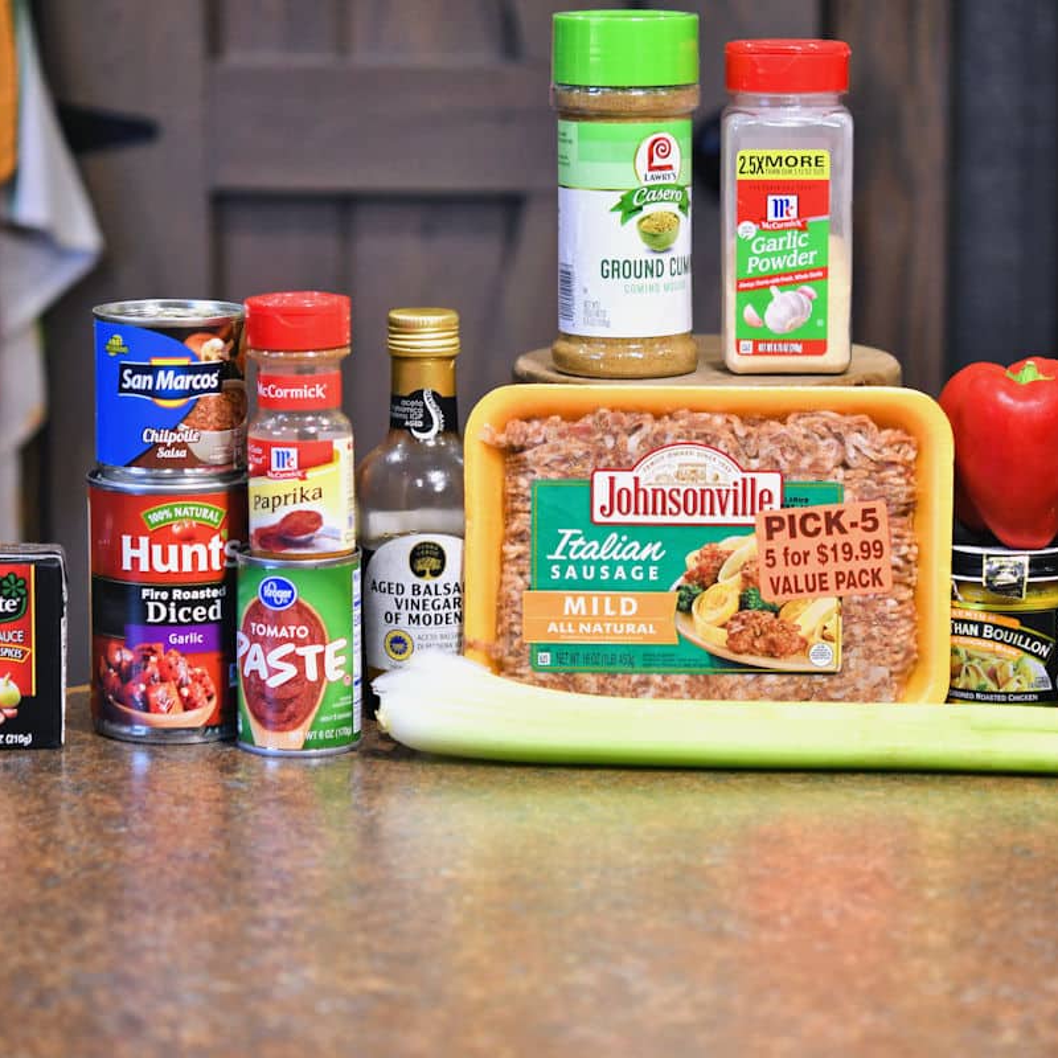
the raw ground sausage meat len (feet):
0.6
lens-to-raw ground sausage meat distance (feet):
4.5
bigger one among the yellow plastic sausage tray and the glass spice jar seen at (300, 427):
yellow plastic sausage tray
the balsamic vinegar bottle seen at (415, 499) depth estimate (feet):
4.5
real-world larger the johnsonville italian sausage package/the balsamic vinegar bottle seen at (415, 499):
johnsonville italian sausage package
